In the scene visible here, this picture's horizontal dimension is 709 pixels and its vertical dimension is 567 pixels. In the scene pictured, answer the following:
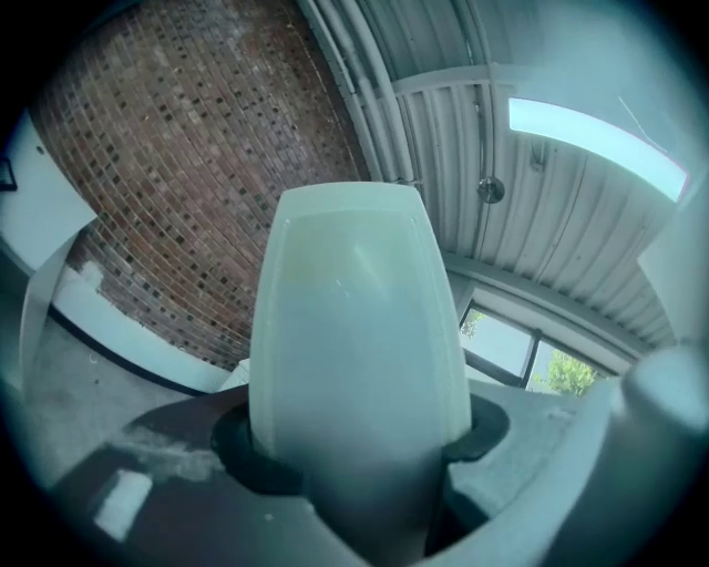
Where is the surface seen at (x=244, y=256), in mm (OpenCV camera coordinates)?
(-736, -191, 957)

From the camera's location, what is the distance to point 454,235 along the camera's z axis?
68.37 inches

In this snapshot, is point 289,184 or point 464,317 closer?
point 289,184

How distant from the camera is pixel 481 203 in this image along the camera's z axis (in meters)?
1.259

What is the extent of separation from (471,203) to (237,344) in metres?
2.391

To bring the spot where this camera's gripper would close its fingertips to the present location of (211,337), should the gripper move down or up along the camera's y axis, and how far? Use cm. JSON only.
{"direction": "down", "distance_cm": 31.1}

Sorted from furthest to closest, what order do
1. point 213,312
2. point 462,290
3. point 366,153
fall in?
1. point 462,290
2. point 366,153
3. point 213,312

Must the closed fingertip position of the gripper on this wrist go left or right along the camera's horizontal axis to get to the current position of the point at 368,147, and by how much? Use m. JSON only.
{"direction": "right", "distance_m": 0.083}

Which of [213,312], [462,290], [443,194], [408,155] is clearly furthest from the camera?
[462,290]

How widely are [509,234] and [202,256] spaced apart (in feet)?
7.968

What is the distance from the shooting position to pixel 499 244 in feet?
4.618

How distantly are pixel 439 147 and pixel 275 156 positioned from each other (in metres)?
1.319

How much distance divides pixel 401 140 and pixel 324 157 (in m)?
0.593

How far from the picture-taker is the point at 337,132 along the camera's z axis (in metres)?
1.039

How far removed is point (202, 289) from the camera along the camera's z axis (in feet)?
2.668

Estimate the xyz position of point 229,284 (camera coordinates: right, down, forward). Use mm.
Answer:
(-838, -10, 942)

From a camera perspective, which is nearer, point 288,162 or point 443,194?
point 288,162

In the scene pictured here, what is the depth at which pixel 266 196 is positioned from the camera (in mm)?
915

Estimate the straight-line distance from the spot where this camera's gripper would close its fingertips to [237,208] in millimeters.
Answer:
1137

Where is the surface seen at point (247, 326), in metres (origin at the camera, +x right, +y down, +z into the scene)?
(-0.840, 0.310, 1.125)

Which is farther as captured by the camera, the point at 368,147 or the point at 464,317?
the point at 464,317

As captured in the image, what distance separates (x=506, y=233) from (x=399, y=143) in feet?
4.187

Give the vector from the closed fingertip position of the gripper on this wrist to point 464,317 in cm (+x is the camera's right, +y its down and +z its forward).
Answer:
(123.9, 31.6, 163.0)

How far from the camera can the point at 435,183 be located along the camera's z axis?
1.433 meters

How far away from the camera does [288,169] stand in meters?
0.939

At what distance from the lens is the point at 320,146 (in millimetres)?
1011

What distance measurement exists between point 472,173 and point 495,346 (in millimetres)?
1788
